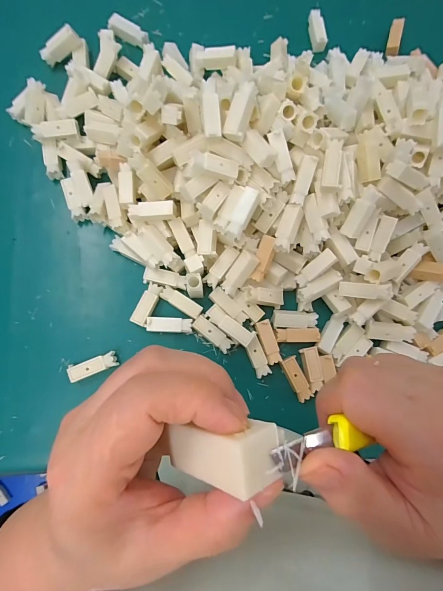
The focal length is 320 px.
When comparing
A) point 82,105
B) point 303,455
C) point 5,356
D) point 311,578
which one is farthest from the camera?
point 82,105

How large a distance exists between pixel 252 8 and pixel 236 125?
34.9cm

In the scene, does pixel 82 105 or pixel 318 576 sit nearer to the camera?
pixel 318 576

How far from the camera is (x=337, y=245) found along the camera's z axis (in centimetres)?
44.0

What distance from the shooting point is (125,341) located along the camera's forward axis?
45.1cm

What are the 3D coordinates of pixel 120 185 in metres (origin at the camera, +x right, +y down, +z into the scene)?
(-0.136, -0.148, 0.437)

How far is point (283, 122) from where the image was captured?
41.1 cm

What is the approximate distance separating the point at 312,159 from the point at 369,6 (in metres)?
0.403

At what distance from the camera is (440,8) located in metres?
0.564

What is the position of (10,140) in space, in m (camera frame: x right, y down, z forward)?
(-0.319, -0.234, 0.493)

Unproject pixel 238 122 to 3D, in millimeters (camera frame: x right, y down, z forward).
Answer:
(20, -199, 375)

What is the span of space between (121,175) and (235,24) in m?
0.356

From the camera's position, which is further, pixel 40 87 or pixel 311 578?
pixel 40 87

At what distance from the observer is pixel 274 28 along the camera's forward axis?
55.5 centimetres

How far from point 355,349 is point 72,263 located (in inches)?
16.72

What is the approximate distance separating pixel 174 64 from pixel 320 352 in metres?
0.477

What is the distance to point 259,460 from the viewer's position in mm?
107

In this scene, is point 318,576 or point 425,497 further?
point 318,576

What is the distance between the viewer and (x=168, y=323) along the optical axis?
44.0cm

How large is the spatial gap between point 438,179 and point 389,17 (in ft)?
1.160

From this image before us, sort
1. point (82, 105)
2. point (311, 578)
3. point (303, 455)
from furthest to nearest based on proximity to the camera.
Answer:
1. point (82, 105)
2. point (311, 578)
3. point (303, 455)

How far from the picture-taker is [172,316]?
451 mm

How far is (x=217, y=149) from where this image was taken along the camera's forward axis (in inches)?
15.56
